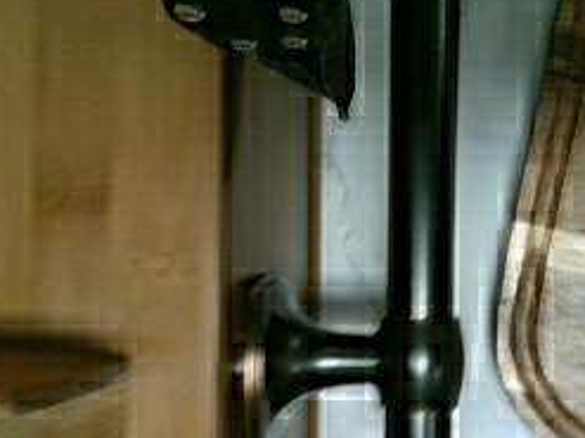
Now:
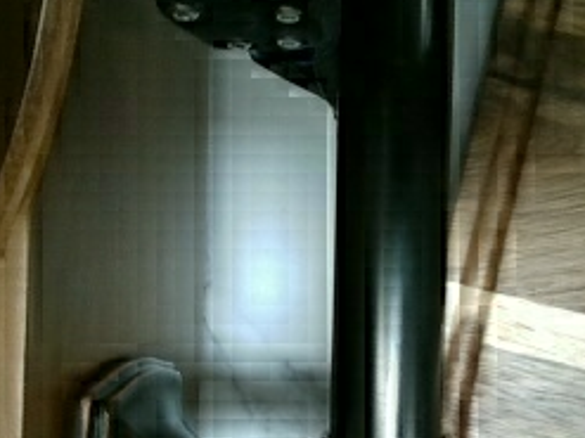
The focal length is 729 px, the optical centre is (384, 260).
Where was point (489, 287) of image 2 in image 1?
[550, 225]
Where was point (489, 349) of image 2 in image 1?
[550, 270]
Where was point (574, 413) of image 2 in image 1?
out of view
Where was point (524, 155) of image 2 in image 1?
[574, 129]
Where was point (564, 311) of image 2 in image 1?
out of view
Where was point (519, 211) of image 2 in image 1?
[572, 170]
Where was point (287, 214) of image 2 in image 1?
hidden
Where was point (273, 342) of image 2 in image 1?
hidden
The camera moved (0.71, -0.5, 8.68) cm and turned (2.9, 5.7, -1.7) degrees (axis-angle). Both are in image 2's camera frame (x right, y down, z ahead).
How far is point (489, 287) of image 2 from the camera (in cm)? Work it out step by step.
Match in image 1: (550, 225)
Lens distortion: small
With the camera's turn undone = (550, 225) rotated by (-2.9, -5.7, 1.7) degrees = (475, 266)
Parallax in y = 266 - 287 = -21 px
Pixels from centre = 266 - 260 = 6 px
Depth = (focal length * move down - pixels from centre * move ahead) / parallax = (729 * (-0.5) - 6 * 8.68) / (-21) = (-364.5 - 52.08) / (-21) = -416.58 / (-21) = 19.8 cm
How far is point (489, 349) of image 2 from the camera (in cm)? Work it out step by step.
Match in image 1: (550, 270)
Lens distortion: small
With the camera's turn undone = (550, 270) rotated by (-2.9, -5.7, 1.7) degrees = (475, 310)
Parallax in y = 310 - 349 = -39 px
Pixels from centre = 310 - 260 = 50 px
Depth = (focal length * move down - pixels from centre * move ahead) / parallax = (729 * (-0.5) - 50 * 8.68) / (-39) = (-364.5 - 434) / (-39) = -798.5 / (-39) = 20.5 cm
